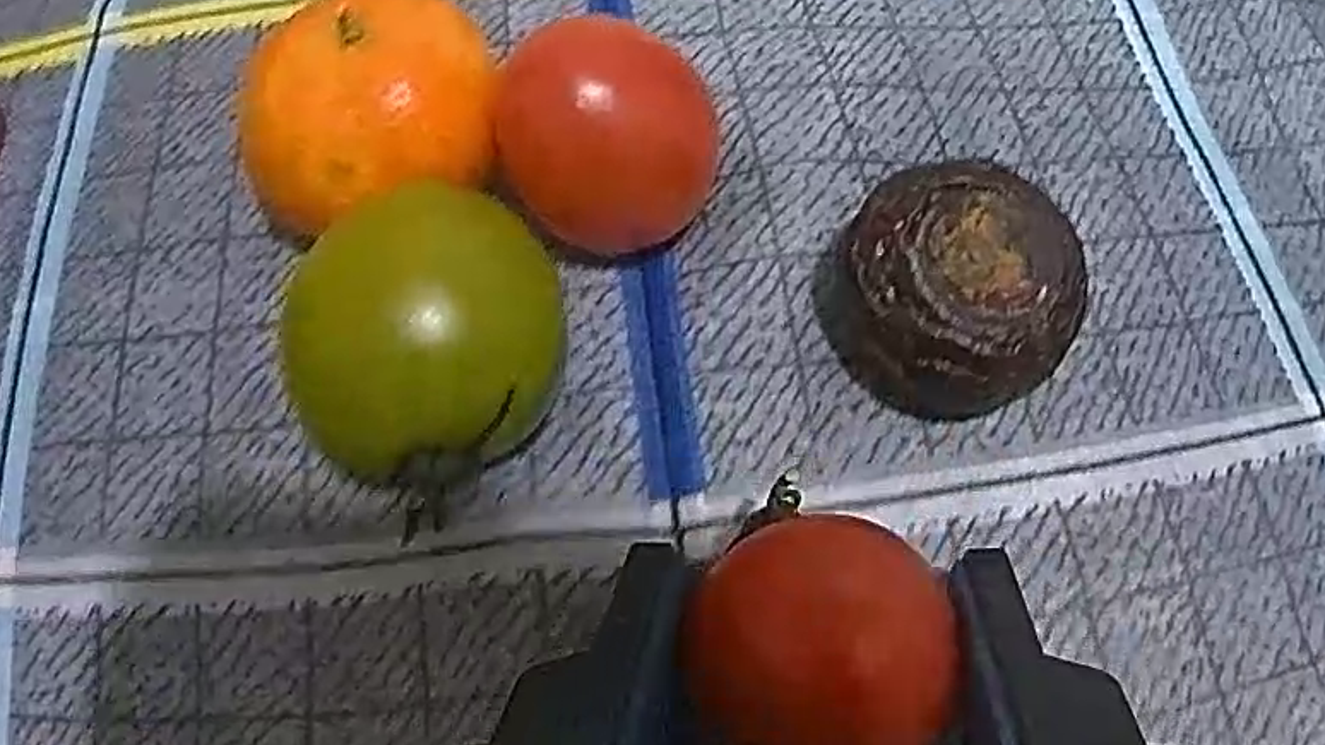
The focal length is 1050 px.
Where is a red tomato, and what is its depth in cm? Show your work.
Location: (603, 120)
Opposite edges: (606, 16), (606, 257)
Apparent span = 257 - 16 = 241 px
Real span ≈ 3.4 cm
Distance from the camera = focal length × real span / apparent span = 1050 × 3.4 / 241 = 14.8 cm
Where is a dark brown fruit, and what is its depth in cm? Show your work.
Location: (956, 281)
Opposite edges: (877, 397), (1033, 185)
Apparent span = √((1033 - 877)² + (397 - 185)²) = 263 px
Real span ≈ 3.6 cm
Distance from the camera = focal length × real span / apparent span = 1050 × 3.6 / 263 = 14.4 cm
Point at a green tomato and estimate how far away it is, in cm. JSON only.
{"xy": [423, 312], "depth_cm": 11.1}
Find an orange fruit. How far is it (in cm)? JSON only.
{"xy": [365, 96], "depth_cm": 13.1}
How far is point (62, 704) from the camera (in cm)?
10.6
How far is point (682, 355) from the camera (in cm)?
14.7
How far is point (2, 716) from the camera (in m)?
0.103
